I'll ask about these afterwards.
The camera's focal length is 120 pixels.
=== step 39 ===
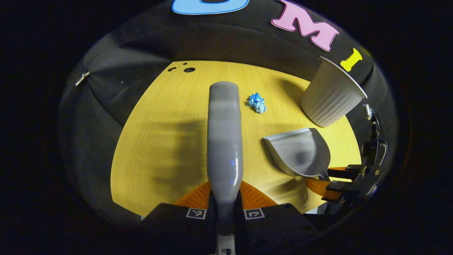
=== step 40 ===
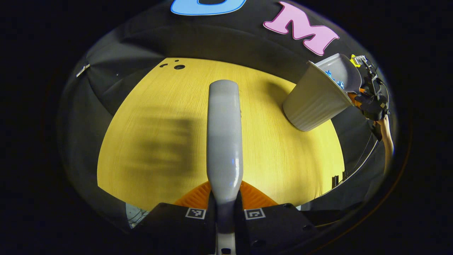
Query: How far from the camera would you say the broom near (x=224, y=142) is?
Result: around 4 in
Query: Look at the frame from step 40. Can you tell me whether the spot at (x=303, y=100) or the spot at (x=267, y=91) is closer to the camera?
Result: the spot at (x=303, y=100)
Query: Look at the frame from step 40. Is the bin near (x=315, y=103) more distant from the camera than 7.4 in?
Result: yep
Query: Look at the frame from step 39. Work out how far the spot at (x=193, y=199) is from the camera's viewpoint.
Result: around 3 in
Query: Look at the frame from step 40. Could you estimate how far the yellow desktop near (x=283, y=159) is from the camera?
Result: around 12 in
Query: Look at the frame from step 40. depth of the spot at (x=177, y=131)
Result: around 11 in
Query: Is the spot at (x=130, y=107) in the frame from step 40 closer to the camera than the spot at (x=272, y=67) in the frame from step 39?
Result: yep
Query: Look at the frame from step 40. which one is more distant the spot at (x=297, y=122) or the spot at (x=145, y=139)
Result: the spot at (x=297, y=122)
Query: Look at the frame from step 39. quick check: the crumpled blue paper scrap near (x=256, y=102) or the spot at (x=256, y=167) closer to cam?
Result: the spot at (x=256, y=167)
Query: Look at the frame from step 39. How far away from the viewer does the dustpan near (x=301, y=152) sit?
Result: around 11 in
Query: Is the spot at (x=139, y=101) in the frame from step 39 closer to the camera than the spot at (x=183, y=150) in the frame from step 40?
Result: nope
